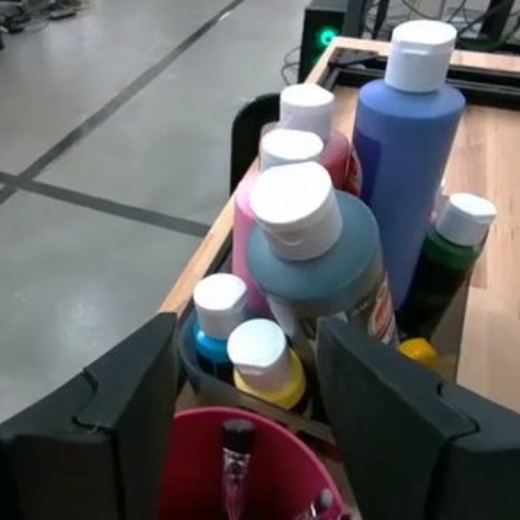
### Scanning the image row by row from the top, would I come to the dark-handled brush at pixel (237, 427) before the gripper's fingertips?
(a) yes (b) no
(b)

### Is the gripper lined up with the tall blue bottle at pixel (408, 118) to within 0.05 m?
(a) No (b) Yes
(a)

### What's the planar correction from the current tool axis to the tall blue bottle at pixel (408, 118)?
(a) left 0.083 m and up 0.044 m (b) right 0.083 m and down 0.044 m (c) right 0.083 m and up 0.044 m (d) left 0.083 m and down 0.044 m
(c)

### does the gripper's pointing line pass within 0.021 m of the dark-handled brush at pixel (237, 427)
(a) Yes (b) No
(b)

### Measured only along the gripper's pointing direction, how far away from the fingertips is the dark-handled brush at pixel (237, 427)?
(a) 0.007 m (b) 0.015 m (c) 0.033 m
(c)

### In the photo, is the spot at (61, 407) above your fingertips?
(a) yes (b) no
(b)

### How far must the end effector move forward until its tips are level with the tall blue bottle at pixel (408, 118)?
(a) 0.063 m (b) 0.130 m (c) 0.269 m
(b)

